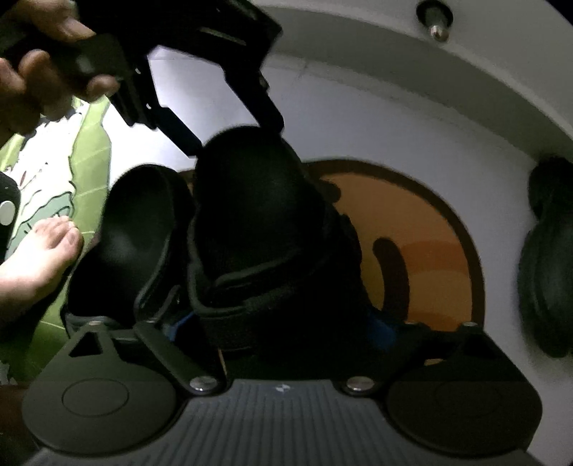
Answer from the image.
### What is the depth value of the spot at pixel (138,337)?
3 in

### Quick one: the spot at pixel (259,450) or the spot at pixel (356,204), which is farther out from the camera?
the spot at pixel (356,204)

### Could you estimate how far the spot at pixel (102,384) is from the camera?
2 in

